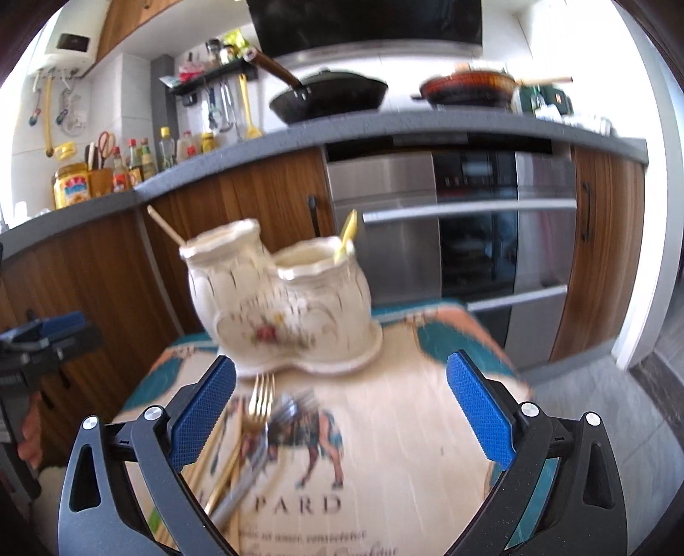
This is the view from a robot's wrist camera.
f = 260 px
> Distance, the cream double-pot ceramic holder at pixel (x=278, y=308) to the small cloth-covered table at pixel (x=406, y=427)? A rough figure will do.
approx. 6 inches
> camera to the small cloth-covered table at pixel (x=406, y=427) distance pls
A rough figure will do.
approx. 7 inches
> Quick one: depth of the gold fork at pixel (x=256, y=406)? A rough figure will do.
approx. 9 inches
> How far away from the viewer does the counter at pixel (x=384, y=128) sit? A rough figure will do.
approx. 15 inches
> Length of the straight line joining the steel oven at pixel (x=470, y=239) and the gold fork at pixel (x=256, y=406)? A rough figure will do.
approx. 19 inches
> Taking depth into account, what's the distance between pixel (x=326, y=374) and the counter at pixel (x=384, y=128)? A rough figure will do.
approx. 15 inches
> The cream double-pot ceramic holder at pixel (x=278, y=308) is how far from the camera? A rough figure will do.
approx. 9 inches
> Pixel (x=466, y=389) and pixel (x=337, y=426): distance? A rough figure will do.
approx. 5 inches
